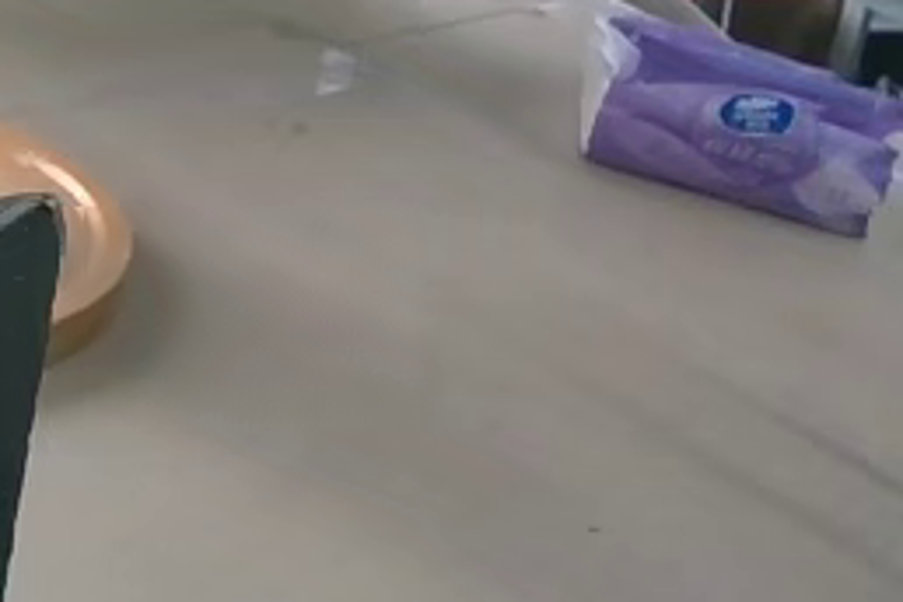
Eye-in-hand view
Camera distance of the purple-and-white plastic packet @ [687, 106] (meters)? about 0.547 m
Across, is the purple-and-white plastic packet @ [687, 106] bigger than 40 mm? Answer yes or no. yes
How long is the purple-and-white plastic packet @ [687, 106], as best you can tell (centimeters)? about 12.6 cm
